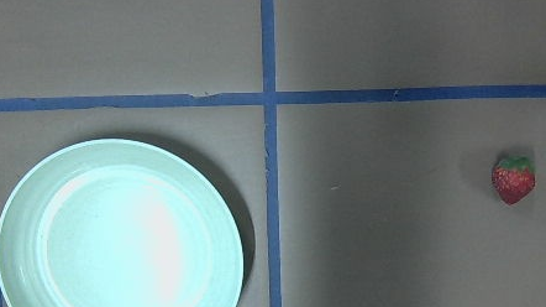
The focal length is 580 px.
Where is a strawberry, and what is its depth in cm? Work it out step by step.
Position in the image: (512, 175)
Edges: (495, 190), (532, 165)
Apparent size = √((532 − 495)² + (190 − 165)²) = 45 px
Real size ≈ 3.3 cm
Distance = focal length × real size ÷ apparent size = 580 × 3.3 ÷ 45 = 42.5 cm
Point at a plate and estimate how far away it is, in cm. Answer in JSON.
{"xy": [116, 238], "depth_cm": 47.4}
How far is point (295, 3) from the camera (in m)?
0.44
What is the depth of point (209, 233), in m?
0.47
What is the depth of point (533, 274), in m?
0.48
